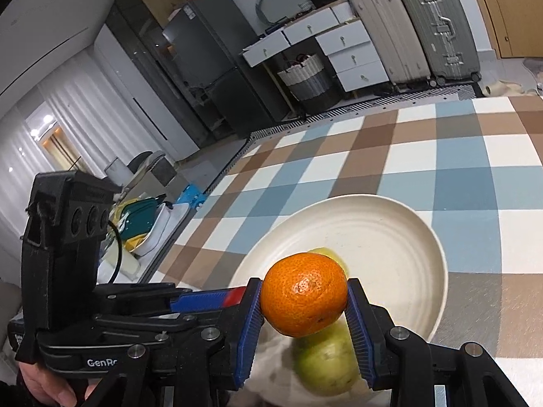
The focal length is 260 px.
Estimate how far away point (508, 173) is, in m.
0.195
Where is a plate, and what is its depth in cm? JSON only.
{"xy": [387, 247], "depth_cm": 21.1}
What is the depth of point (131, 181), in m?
1.197
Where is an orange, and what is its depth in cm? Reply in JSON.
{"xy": [304, 288], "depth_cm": 10.1}
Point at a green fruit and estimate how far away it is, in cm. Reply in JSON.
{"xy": [325, 358], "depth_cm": 12.8}
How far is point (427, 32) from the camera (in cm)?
105.4
